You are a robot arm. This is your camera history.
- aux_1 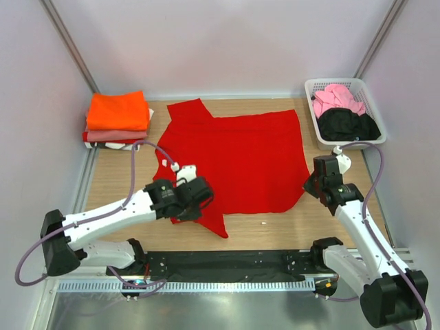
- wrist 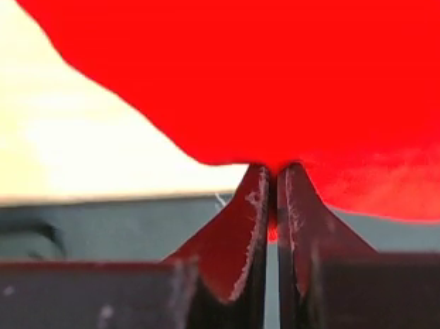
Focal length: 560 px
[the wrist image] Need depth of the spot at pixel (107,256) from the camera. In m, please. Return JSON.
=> {"value_m": 0.317}
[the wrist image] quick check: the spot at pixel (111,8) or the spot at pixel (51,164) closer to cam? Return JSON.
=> {"value": "spot at pixel (111,8)"}
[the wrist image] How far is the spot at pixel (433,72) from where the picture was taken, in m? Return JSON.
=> {"value_m": 0.261}
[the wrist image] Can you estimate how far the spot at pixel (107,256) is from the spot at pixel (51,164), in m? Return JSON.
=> {"value_m": 0.062}
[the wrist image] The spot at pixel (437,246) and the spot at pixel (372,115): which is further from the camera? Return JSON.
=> {"value": "spot at pixel (437,246)"}
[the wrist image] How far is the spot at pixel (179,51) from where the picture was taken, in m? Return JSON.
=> {"value_m": 0.253}
